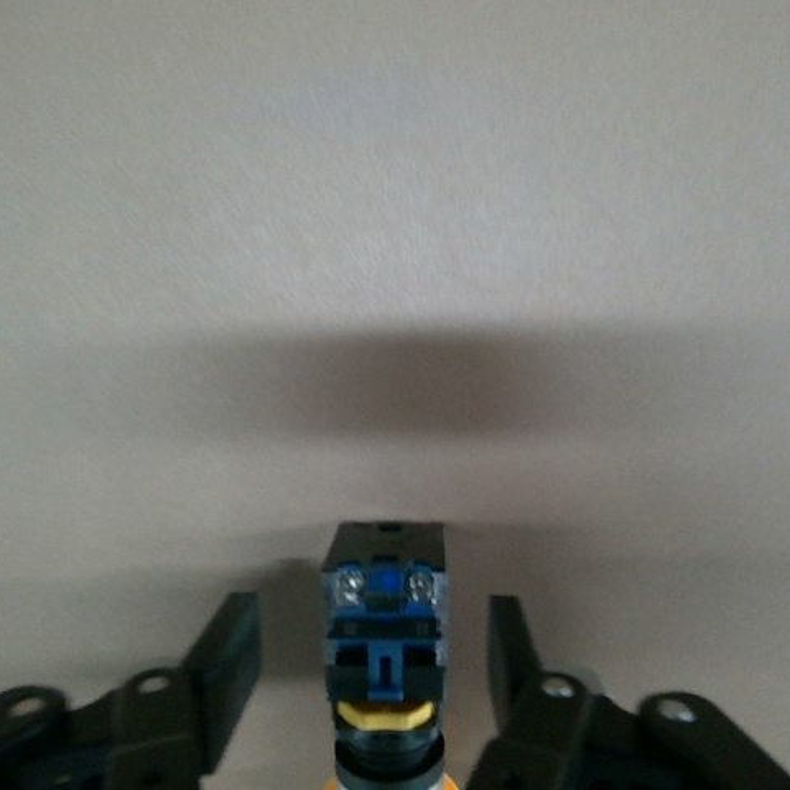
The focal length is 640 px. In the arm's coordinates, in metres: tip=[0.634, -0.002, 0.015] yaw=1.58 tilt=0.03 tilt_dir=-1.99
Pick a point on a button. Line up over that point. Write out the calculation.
Button: at (385, 632)
Where the gripper would land: (377, 629)
Offset right in the picture ≈ 0.004 m
Offset up in the picture ≈ 0.008 m
Picture right, in the arm's axes = (cos(yaw), sin(yaw)) = (cos(1.58), sin(1.58)) = (-0.009, 1.000)
Picture up, in the arm's axes = (-sin(yaw), cos(yaw)) = (-1.000, -0.009)
Move = offset right × picture right + offset up × picture up = 0.004 × (-0.009, 1.000) + 0.008 × (-1.000, -0.009) = (-0.008, 0.004) m
Target = tip + move = (0.634, -0.002) + (-0.008, 0.004) = (0.626, 0.002) m
Length of the move = √((-0.008)² + 0.004²) = 0.009 m
Lined up before the move (within 0.02 m)? 0.009 < 0.02, so yes
